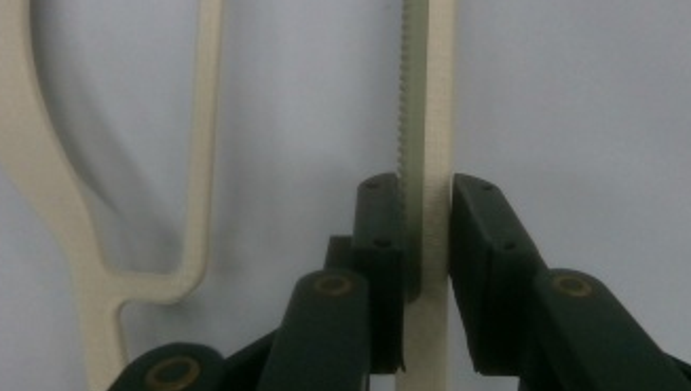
Please report the distance between the lens and pixel x=561, y=235. (Unit: cm) No need to be exact.
13 cm
What depth does the camera see pixel x=343, y=229 at in cm? No need to be exact.
13 cm
Pixel x=132, y=20: more than 20 cm from the lens or not? Write 1 for yes and 0 for no.
0
Pixel x=176, y=43 — depth in cm? No need to be exact.
13 cm
Does pixel x=119, y=20 sit beyond the 5 cm mark from the camera? Write 1 for yes and 0 for no.
1
Give the depth of pixel x=383, y=180 relative to the camera. (Unit: cm) No need to be exact.
9 cm
Depth reading at pixel x=596, y=220 in cm? No need to be exact.
13 cm
